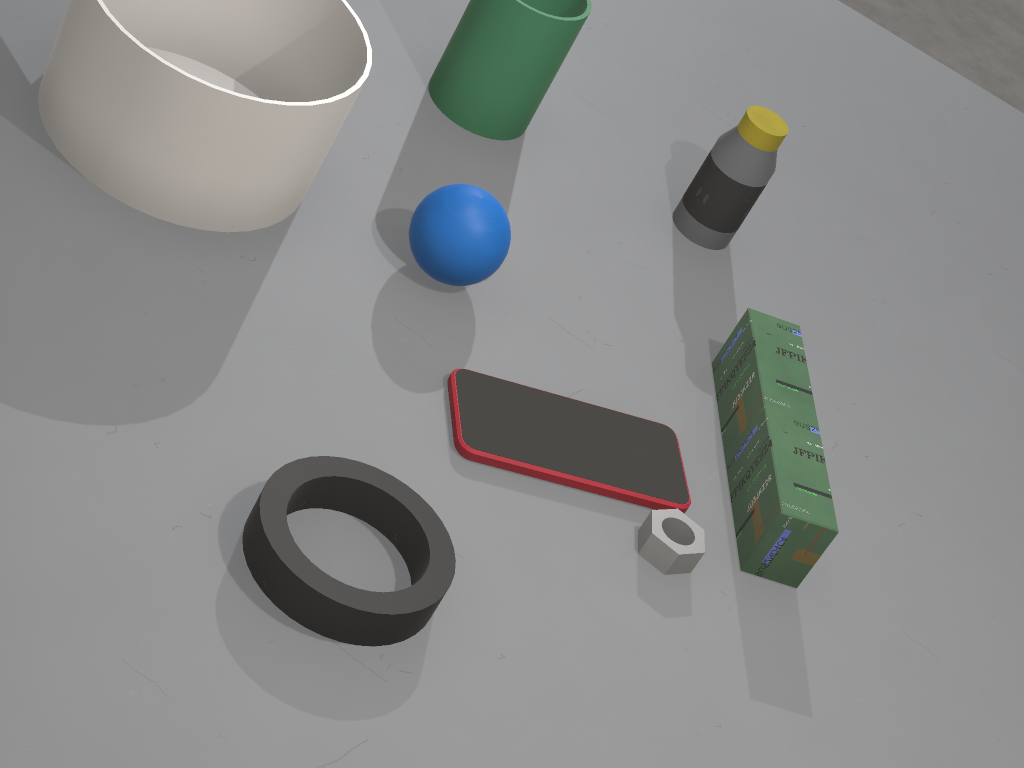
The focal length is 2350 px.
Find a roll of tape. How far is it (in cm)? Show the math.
Location: (327, 594)
Endpoints: (256, 503), (440, 599)
Apparent size = sqrt((440 - 256)^2 + (599 - 503)^2) = 208 px
Physical size ≈ 10.1 cm
Distance = focal length * physical size / apparent size = 2350 * 10.1 / 208 = 114.1 cm
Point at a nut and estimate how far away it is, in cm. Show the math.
Location: (671, 541)
Endpoints: (645, 520), (697, 562)
Apparent size = sqrt((697 - 645)^2 + (562 - 520)^2) = 67 px
Physical size ≈ 3.6 cm
Distance = focal length * physical size / apparent size = 2350 * 3.6 / 67 = 126.3 cm
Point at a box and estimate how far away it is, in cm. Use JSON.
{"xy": [773, 450], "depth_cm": 131.1}
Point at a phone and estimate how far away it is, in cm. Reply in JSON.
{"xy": [566, 441], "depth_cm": 130.4}
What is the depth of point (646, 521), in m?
1.28
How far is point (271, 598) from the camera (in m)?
1.13
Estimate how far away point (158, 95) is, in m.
1.26
